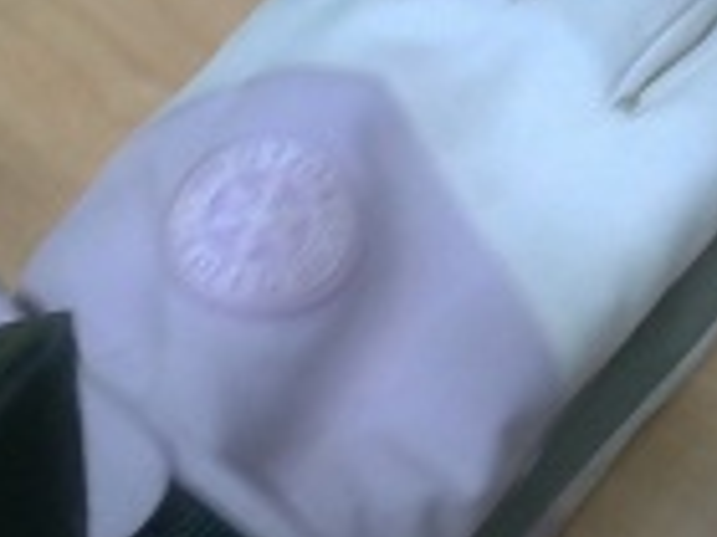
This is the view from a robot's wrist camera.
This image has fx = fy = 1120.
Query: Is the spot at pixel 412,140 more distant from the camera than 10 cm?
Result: Yes
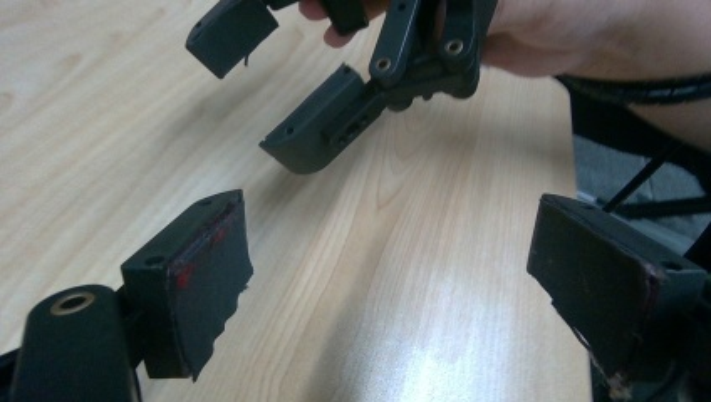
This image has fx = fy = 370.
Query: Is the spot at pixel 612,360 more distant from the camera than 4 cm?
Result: Yes
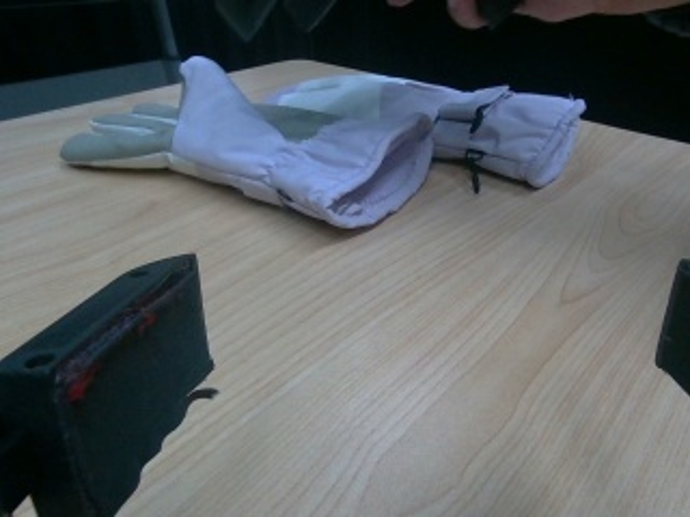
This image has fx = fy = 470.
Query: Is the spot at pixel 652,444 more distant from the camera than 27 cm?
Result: No
